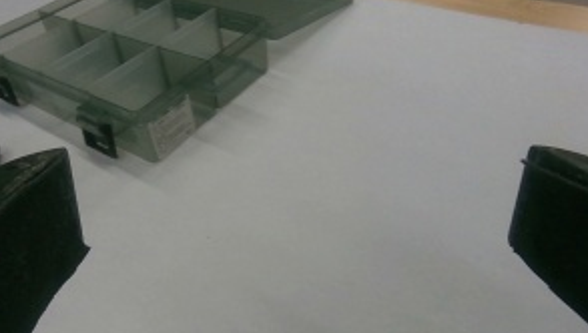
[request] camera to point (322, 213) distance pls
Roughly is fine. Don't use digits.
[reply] twenty-three centimetres
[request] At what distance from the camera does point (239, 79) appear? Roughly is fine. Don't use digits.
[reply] thirty-one centimetres
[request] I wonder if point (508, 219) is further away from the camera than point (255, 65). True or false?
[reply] false
